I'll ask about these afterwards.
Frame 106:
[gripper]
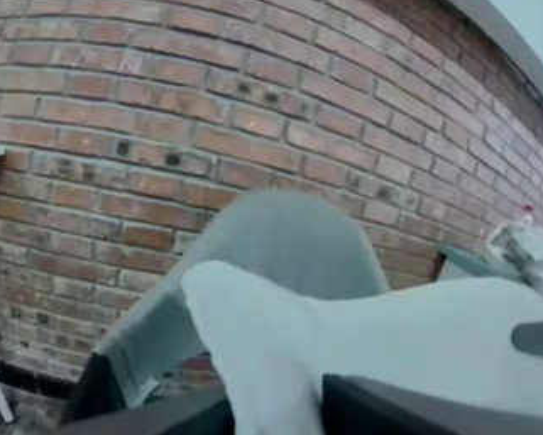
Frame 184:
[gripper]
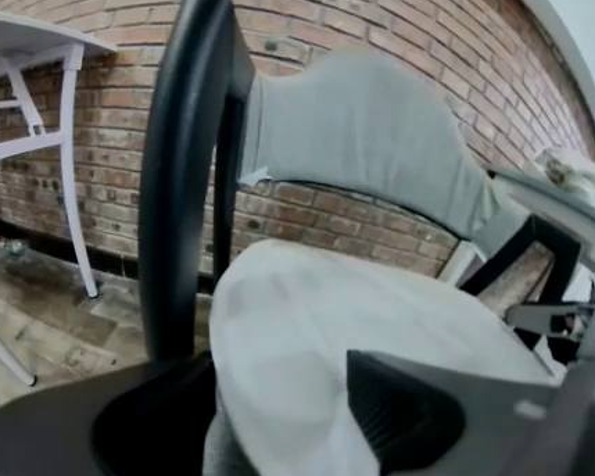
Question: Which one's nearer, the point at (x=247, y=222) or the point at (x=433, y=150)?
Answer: the point at (x=433, y=150)

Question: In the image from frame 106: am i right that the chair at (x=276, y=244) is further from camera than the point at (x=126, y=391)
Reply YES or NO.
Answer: YES

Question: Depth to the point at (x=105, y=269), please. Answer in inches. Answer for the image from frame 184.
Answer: ~24.1 in

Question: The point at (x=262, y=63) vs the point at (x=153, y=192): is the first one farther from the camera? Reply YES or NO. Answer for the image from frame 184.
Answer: YES

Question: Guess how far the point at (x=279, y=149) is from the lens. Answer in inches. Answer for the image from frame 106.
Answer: ~22.2 in

